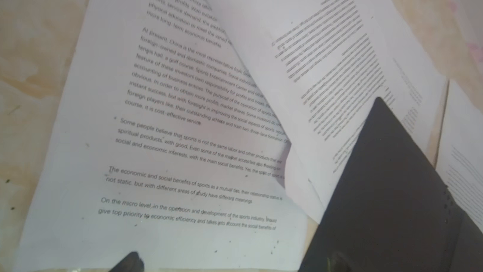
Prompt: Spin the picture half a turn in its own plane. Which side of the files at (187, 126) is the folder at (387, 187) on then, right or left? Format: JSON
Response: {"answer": "left"}

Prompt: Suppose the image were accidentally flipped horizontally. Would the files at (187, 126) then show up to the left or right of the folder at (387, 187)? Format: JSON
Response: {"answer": "right"}

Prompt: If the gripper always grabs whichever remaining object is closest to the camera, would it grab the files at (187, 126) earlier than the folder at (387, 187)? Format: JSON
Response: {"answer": "yes"}

